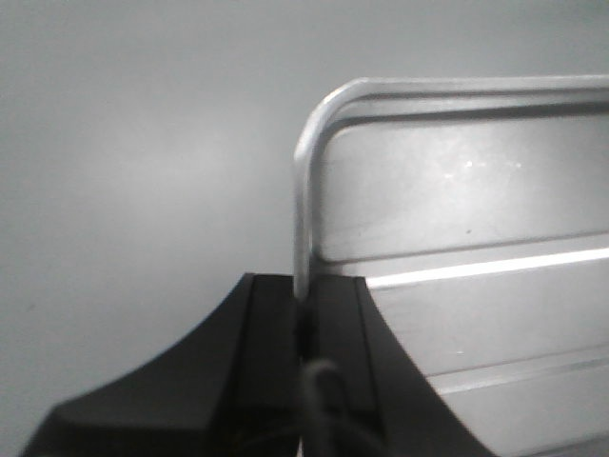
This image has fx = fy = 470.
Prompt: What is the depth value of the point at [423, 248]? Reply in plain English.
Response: In this image, the depth of the point at [423, 248] is roughly 156 millimetres.

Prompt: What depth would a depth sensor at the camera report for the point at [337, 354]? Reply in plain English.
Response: The range from the camera to the point at [337, 354] is 86 millimetres.

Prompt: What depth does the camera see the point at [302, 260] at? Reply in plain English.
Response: The z-distance from the camera to the point at [302, 260] is 121 millimetres.

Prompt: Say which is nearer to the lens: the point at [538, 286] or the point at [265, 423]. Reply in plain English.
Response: Comparing the point at [538, 286] with the point at [265, 423], the nearer to the camera is the point at [265, 423].

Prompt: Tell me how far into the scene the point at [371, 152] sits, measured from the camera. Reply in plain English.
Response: The range from the camera to the point at [371, 152] is 146 millimetres.

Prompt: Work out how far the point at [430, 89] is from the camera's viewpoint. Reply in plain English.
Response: As far as I can tell, the point at [430, 89] is 137 millimetres from the camera.

